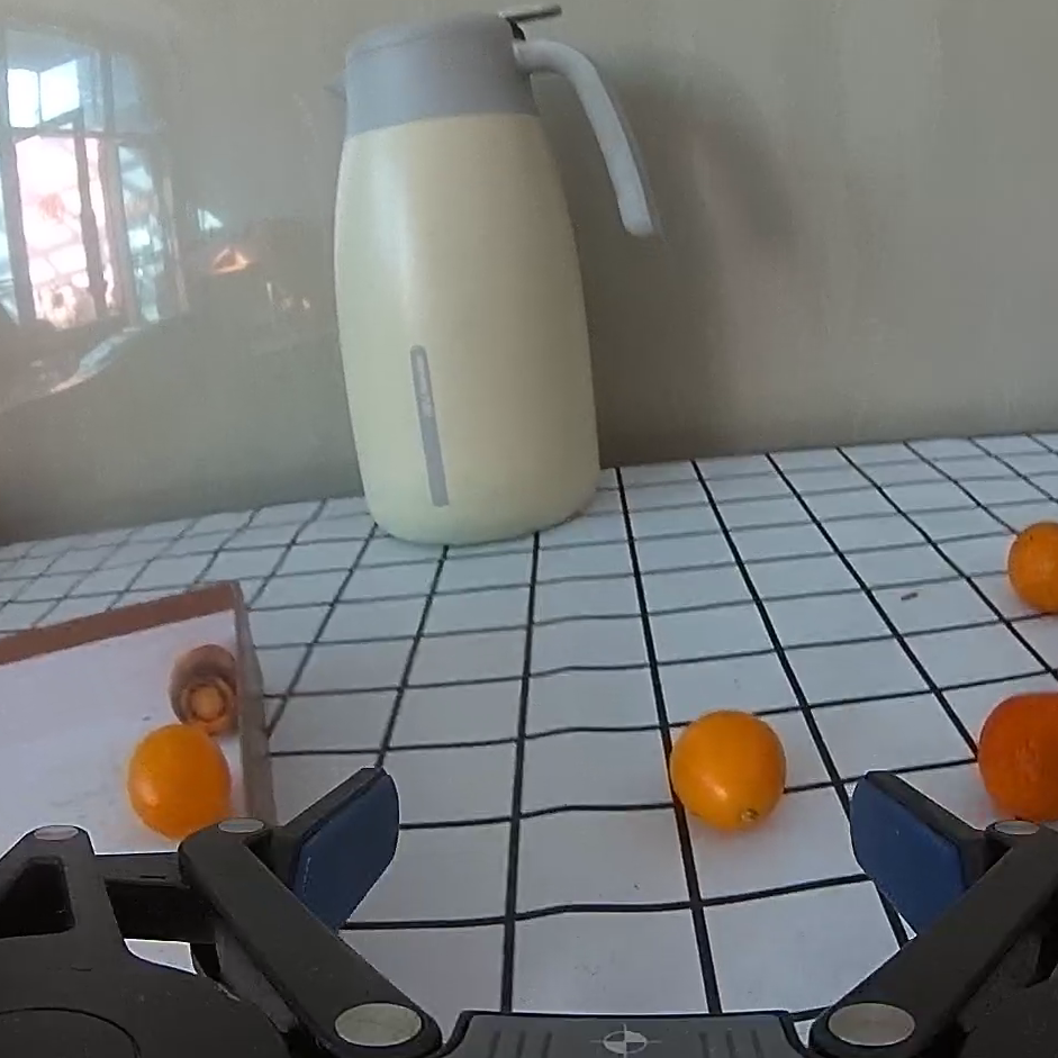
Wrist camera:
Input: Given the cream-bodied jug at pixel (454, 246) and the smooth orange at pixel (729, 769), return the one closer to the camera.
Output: the smooth orange
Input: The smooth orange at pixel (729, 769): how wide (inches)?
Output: about 1.2 in
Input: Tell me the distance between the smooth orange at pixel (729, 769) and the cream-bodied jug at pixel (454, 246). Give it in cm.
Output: about 28.5 cm
